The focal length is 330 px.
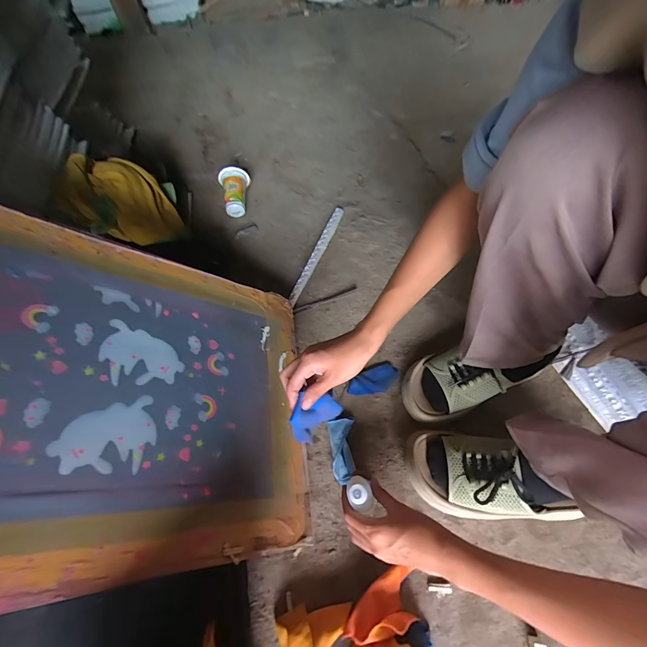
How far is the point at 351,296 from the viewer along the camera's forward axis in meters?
0.626

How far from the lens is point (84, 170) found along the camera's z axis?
58.2cm

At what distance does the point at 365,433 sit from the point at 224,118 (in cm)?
104.2

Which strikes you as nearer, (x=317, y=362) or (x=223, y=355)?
(x=317, y=362)

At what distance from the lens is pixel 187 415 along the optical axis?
1.262 ft

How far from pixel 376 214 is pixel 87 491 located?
675 millimetres

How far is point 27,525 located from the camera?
0.867ft

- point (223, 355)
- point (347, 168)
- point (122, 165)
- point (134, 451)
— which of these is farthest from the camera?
point (347, 168)

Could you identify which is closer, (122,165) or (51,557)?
(51,557)

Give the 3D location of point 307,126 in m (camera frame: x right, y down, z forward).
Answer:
(-0.043, -0.544, 0.902)

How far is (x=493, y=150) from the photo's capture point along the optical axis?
0.297m

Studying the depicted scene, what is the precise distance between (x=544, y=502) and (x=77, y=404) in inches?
21.74

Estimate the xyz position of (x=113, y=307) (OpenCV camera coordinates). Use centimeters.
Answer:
(-25.0, -1.9, 38.9)

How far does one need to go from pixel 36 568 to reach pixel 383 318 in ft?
1.209

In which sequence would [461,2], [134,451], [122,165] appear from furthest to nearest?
[461,2], [122,165], [134,451]

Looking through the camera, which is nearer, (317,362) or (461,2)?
(317,362)

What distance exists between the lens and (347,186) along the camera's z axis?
2.604 feet

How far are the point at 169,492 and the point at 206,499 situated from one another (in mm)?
41

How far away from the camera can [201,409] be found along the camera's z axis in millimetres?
398

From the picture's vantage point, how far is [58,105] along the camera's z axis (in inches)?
24.65

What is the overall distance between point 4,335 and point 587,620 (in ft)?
1.774

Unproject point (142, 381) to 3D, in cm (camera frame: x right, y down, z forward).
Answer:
(-20.6, 6.5, 37.1)

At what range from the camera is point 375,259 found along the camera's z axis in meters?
0.676
